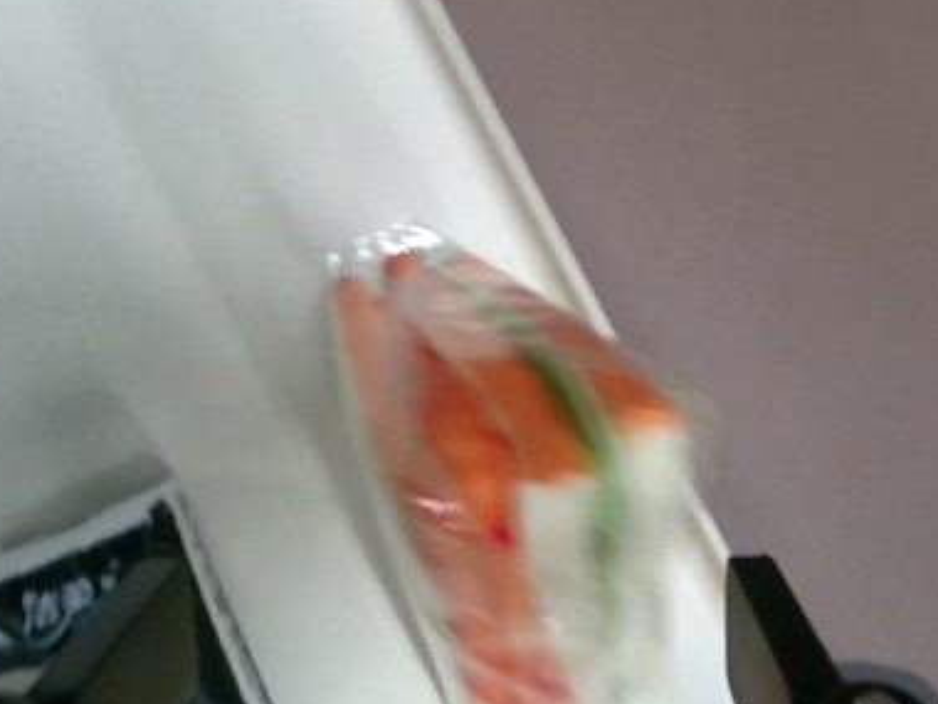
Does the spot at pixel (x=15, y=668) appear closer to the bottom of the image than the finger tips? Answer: yes
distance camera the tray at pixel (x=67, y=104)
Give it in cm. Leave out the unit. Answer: 25.4
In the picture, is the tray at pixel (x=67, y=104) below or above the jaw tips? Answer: above
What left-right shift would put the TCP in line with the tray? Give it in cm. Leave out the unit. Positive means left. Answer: 11.4
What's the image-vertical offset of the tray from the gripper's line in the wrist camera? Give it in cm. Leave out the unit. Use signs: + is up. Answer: 7.7
